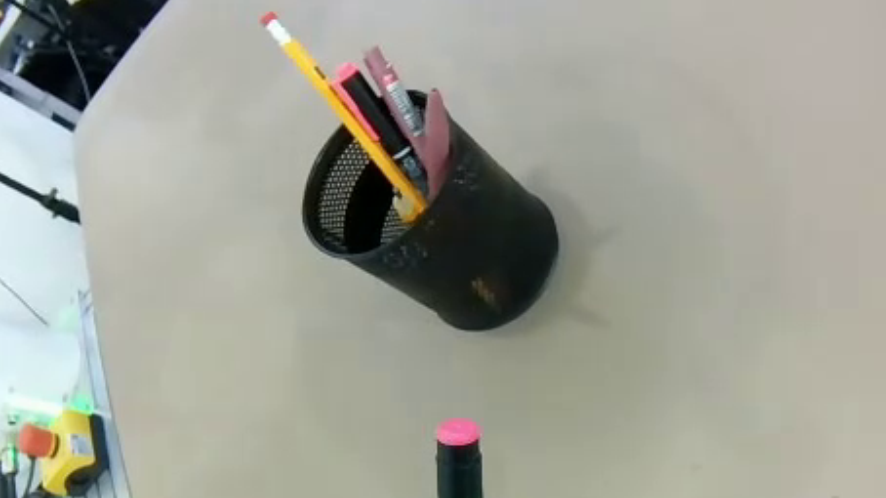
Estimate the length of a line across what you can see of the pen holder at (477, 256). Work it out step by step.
Real size: about 12.6 cm
Edges: (322, 149), (547, 278)
Size in pixels = sqrt((547 - 322)^2 + (278 - 149)^2) = 259 px
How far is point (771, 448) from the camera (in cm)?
26.9
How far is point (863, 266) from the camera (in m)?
0.27
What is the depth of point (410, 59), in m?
0.47
